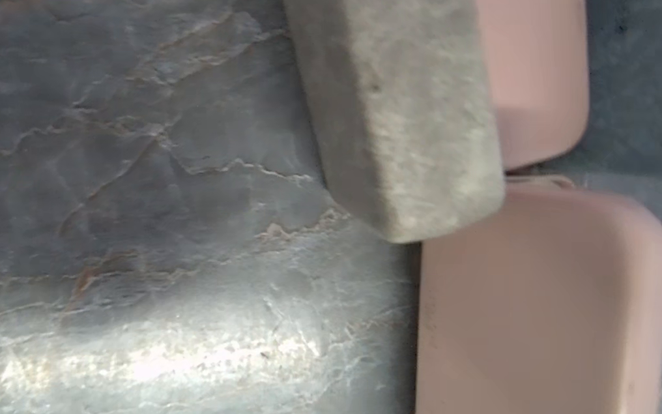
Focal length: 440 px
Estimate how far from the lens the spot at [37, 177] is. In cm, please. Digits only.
12.4
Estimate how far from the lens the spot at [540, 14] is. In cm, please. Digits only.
16.7
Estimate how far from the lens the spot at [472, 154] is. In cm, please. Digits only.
11.2
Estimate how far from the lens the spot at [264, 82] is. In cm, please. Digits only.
15.6
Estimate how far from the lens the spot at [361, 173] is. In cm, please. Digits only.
12.0
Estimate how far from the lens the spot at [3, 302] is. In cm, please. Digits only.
12.3
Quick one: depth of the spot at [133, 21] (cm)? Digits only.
13.3
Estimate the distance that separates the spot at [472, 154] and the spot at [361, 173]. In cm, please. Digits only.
2.6
